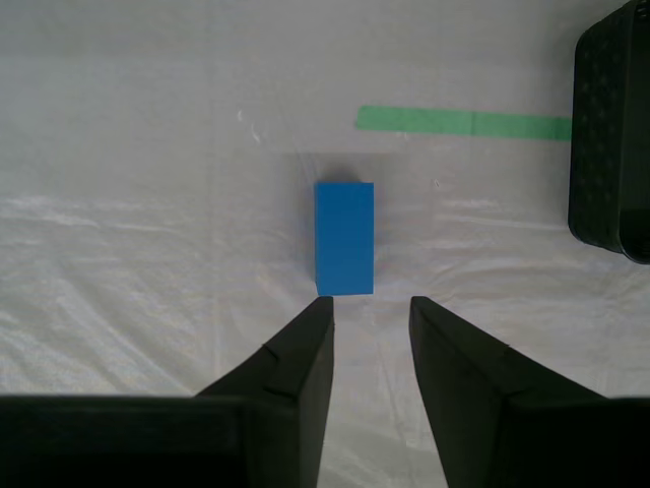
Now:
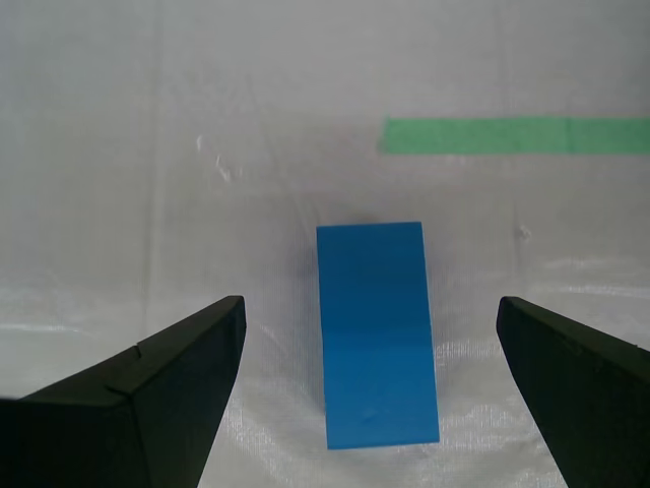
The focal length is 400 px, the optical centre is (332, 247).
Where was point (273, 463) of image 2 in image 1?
[285, 305]
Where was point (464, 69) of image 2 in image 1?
[414, 72]
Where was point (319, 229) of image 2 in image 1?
[317, 183]
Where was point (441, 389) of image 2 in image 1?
[378, 270]
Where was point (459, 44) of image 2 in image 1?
[413, 52]
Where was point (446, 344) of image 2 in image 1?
[384, 245]
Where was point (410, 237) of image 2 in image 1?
[368, 193]
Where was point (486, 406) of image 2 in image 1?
[402, 279]
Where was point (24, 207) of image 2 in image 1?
[127, 152]
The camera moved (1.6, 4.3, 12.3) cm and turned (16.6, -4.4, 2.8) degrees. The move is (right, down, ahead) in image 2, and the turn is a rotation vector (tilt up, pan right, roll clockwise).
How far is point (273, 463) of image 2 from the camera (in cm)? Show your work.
Same point in image 1: (285, 305)
Lens distortion: small
Corrected for the turn = (285, 305) rotated by (-16.6, 4.4, -2.8) degrees = (319, 433)
Parallax in x = 319 - 273 = 46 px
Pixels from centre = 319 - 332 = -13 px
Depth = (focal length · move right - pixels from centre · move ahead) / parallax = (400 · 1.6 - (-13) · 12.3) / 46 = (640 - (-159.9)) / 46 = 799.9 / 46 = 17.4 cm
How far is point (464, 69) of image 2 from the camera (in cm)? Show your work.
Same point in image 1: (414, 72)
Lens distortion: small
Corrected for the turn = (414, 72) rotated by (-16.6, 4.4, -2.8) degrees = (433, 192)
Parallax in y = 192 - 69 = 123 px
Pixels from centre = 192 - 247 = -55 px
Depth = (focal length · move down - pixels from centre · move ahead) / parallax = (400 · 4.3 - (-55) · 12.3) / 123 = (1720 - (-676.5)) / 123 = 2396.5 / 123 = 19.5 cm
